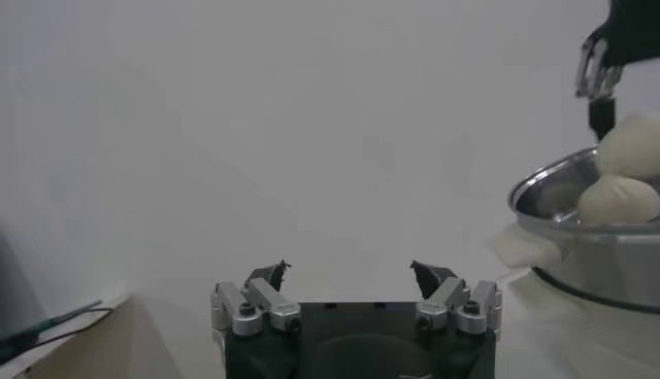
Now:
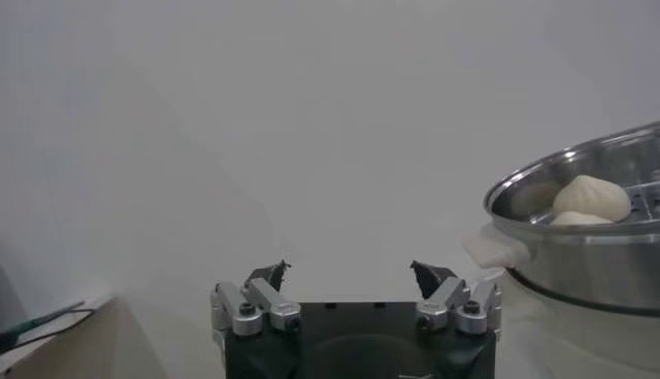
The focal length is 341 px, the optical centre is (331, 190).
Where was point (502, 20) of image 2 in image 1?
[521, 16]
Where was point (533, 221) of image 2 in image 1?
[558, 220]
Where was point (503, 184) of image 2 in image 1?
[527, 182]
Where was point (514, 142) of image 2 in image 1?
[533, 140]
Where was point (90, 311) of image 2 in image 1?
[108, 310]
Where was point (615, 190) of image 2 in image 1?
[645, 189]
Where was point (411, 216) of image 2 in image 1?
[428, 216]
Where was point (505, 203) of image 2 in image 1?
[530, 201]
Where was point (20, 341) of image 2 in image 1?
[40, 340]
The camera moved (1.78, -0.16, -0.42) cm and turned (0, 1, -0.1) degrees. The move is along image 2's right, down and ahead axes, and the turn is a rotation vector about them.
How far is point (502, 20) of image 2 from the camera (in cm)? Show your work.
In image 1: (521, 16)
Lens distortion: small
Corrected for the turn = (521, 16) rotated by (0, -1, 0.1) degrees = (514, 18)
Disparity in x = 514 - 502 = 12 px
Pixels from centre = 514 - 331 = 183 px
Depth = (focal length × move right - pixels from centre × move ahead) / disparity = (341 × 1.78 - 183 × (-0.42)) / 12 = (606.98 - (-76.86)) / 12 = 683.84 / 12 = 57.0 cm
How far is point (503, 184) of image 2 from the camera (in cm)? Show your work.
In image 1: (527, 182)
Lens distortion: small
Corrected for the turn = (527, 182) rotated by (0, -1, 0.1) degrees = (519, 182)
Disparity in x = 519 - 503 = 16 px
Pixels from centre = 519 - 331 = 188 px
Depth = (focal length × move right - pixels from centre × move ahead) / disparity = (341 × 1.78 - 188 × (-0.42)) / 16 = (606.98 - (-78.96)) / 16 = 685.94 / 16 = 42.9 cm
